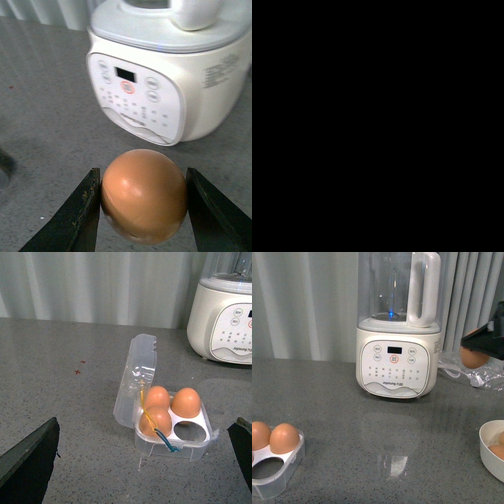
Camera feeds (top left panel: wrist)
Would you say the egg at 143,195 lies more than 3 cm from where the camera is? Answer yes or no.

yes

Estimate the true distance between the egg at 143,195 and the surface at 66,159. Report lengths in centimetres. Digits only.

28.7

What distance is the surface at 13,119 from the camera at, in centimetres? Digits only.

43.3

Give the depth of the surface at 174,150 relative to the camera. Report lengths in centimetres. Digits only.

32.8

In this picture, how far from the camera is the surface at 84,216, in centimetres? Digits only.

6.9

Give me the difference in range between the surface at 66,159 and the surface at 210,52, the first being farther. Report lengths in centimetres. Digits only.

14.7

